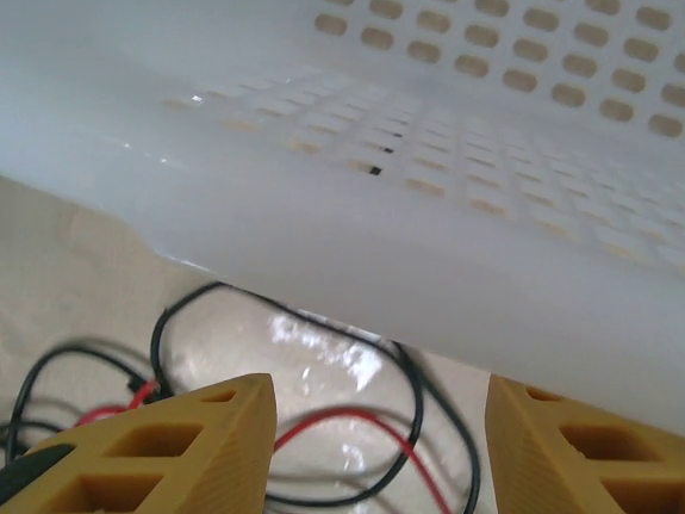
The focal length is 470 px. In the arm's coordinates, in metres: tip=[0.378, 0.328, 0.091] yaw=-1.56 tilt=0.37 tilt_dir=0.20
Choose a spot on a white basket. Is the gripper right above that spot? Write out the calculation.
White basket: at (573, 127)
Where the gripper would land: (398, 299)
Error right in the picture ≈ 0.056 m
Error up in the picture ≈ 0.059 m
Picture right, in the arm's axes = (cos(yaw), sin(yaw)) = (cos(-1.56), sin(-1.56)) = (0.011, -1.000)
Picture up, in the arm's axes = (-sin(yaw), cos(yaw)) = (1.000, 0.011)
Move = error right * picture right + error up * picture up = 0.056 * (0.011, -1.000) + 0.059 * (1.000, 0.011) = (0.060, -0.055) m
New position = tip + move = (0.378, 0.328) + (0.060, -0.055) = (0.438, 0.273) m
Distance to move = sqrt(0.060^2 + (-0.055)^2) = 0.081 m
Lined up (within 0.02 m)? 0.081 >= 0.02, so no
